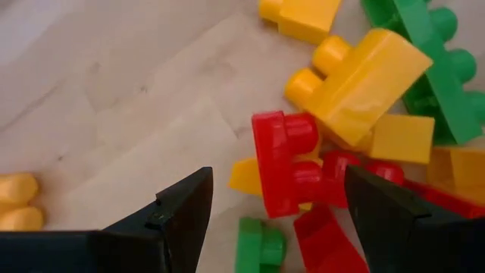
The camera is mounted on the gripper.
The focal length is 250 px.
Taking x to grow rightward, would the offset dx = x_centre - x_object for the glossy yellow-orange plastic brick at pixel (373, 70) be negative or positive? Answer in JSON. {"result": "negative"}
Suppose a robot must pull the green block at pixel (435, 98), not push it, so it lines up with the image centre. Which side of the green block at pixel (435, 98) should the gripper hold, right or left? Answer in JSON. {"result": "left"}
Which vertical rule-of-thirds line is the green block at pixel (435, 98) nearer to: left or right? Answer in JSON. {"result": "right"}
